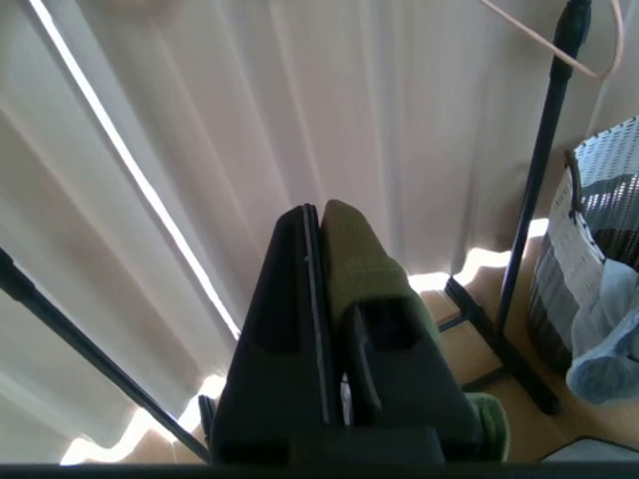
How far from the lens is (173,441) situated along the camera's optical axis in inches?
43.54

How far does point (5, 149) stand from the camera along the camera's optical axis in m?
0.543

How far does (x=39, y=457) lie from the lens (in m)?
1.047

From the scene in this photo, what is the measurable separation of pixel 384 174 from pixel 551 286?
16.99 inches

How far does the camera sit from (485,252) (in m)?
1.152

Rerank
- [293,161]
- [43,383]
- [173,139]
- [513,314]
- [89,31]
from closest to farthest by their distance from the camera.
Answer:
[89,31], [173,139], [293,161], [43,383], [513,314]

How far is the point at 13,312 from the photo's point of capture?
71.7cm

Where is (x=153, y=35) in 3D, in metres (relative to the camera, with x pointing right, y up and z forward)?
(-0.206, 0.254, 0.523)

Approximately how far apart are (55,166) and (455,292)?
39.78 inches

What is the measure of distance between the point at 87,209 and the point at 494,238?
92.5cm

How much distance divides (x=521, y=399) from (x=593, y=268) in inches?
17.55

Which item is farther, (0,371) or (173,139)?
(0,371)

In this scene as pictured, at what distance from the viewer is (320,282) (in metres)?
0.147

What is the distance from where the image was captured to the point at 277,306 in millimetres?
138

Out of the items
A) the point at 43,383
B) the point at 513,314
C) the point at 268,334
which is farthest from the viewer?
the point at 513,314

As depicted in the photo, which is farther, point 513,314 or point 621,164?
point 513,314

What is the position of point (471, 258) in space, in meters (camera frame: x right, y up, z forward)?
(0.393, -0.050, 1.155)

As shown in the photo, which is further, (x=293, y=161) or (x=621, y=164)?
(x=621, y=164)

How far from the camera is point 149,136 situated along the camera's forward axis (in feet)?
2.021

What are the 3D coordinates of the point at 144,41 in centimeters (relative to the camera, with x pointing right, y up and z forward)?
(-21.8, 24.7, 52.4)

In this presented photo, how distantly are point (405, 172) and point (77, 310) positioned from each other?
67.8 centimetres

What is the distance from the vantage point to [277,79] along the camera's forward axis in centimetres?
63.2

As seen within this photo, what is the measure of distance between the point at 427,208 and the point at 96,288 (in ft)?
2.239
